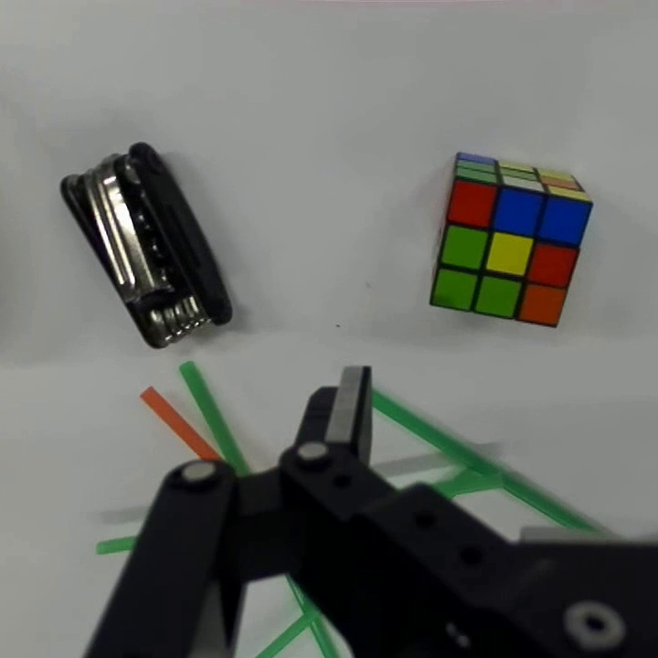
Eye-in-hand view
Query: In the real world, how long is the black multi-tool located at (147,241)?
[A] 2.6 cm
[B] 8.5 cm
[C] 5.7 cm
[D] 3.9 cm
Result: [B]
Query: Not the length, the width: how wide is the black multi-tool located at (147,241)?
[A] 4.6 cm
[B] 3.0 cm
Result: [A]
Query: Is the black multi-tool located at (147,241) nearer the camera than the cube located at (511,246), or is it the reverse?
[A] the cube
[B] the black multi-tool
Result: [A]
